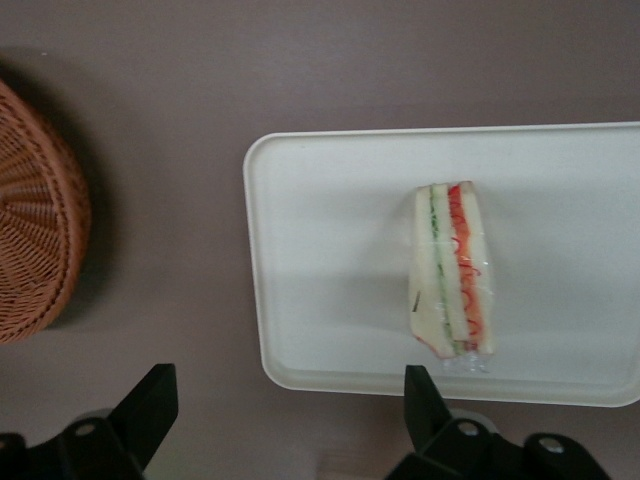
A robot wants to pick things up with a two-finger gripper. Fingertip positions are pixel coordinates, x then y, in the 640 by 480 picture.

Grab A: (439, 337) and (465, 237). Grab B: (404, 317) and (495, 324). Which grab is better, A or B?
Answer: B

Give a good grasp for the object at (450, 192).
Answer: [[396, 295], [510, 284]]

